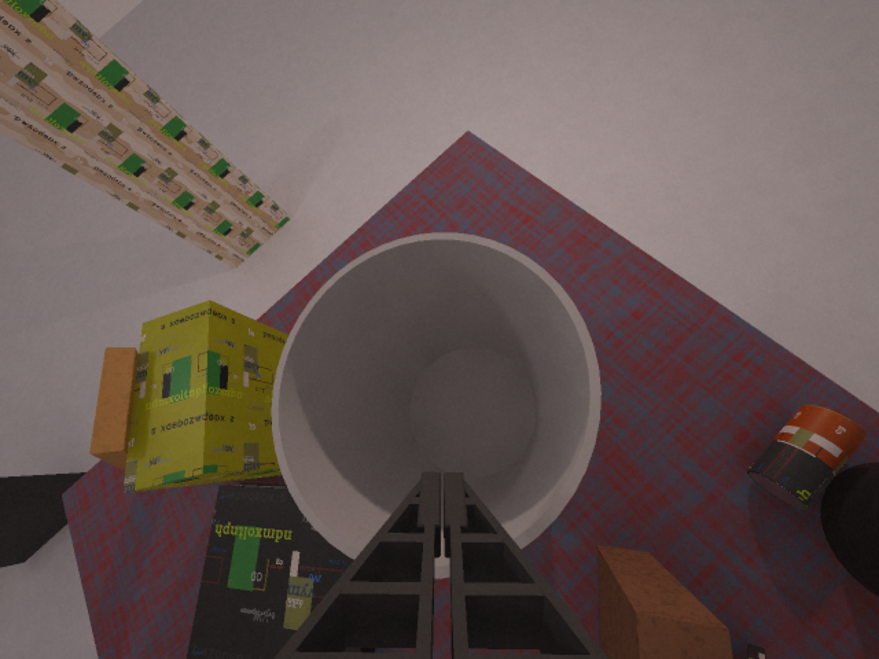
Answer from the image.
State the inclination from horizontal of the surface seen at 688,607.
90°
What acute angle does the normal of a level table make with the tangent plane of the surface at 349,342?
5°
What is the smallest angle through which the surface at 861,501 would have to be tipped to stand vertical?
1°
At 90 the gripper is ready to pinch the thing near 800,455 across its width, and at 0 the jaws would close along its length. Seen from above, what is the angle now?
46°
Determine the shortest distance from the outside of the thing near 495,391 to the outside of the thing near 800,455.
5.1 inches
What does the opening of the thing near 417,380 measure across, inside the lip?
6.4 inches
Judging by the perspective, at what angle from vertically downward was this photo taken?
23°
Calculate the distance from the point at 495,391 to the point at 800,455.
8.0 inches
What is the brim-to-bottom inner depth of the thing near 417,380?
6.0 inches
